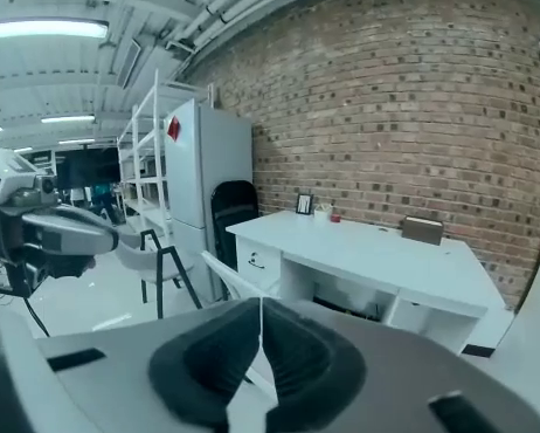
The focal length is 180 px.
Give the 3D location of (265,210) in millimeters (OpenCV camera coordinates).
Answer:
(-35, -55, 1515)

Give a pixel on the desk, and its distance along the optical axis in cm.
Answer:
(378, 258), 61.4 cm

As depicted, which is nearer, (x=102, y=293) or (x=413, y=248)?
(x=413, y=248)

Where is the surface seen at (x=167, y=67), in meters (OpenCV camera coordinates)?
(-1.316, -1.965, 1.673)

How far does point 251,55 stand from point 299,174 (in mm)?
1185

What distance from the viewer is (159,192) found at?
1333 mm

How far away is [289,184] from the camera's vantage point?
1.320 meters

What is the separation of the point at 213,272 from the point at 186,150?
0.883m

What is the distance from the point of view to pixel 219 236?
118.9 centimetres

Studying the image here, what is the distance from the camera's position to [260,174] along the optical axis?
147.2 centimetres

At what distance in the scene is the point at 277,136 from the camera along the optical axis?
1.289 m

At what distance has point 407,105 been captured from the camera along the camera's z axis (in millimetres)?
732

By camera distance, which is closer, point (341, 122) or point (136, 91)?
point (341, 122)

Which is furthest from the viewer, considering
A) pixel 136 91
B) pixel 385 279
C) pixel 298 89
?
pixel 136 91

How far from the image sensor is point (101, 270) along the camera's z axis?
1.484m

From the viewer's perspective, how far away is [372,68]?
0.775 meters

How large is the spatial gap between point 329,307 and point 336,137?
47.09 inches

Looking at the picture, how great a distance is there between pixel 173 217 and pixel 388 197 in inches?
60.96
